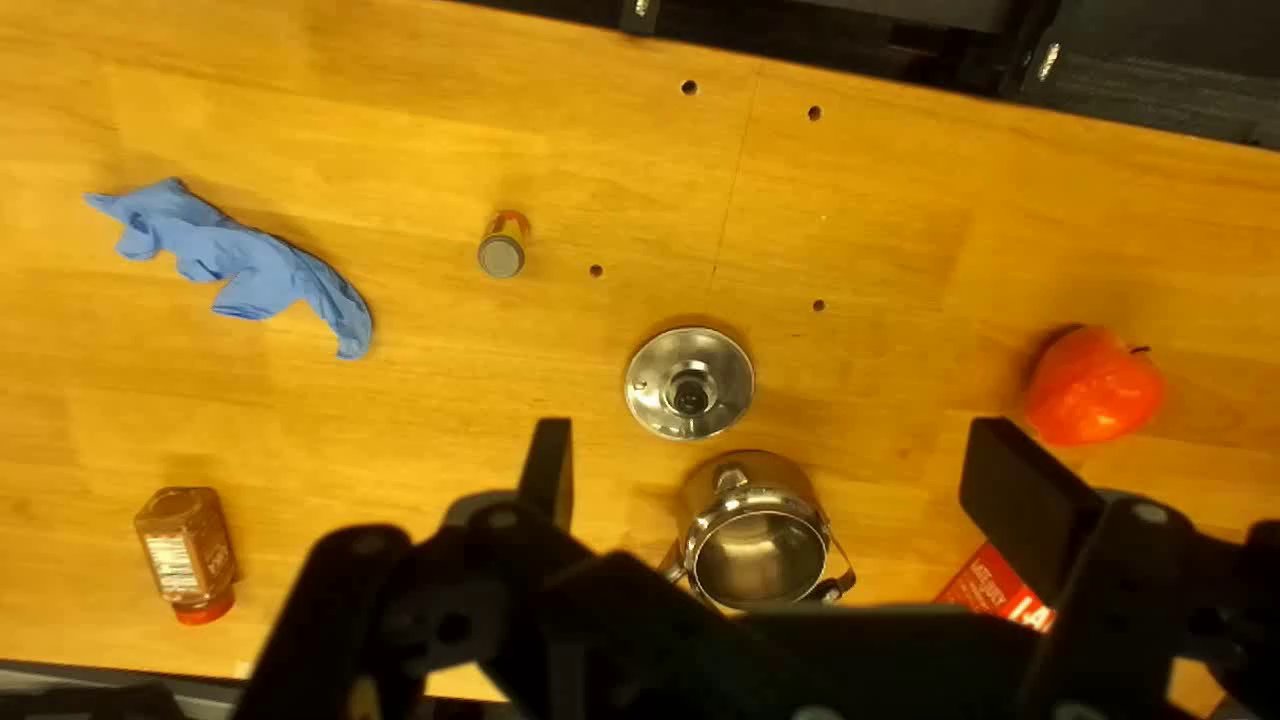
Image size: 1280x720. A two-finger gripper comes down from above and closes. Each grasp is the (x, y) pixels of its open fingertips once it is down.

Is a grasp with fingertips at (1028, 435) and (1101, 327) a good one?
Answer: No

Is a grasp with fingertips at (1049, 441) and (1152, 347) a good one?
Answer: Yes

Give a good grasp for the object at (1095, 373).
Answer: [[1055, 445], [1133, 339]]

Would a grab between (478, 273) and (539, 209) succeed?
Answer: Yes

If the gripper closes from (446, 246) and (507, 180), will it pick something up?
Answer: No

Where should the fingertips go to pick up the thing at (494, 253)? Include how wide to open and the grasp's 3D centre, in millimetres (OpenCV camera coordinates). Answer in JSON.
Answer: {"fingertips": [[473, 221], [543, 259]], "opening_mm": 50, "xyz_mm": [-86, -79, 474]}

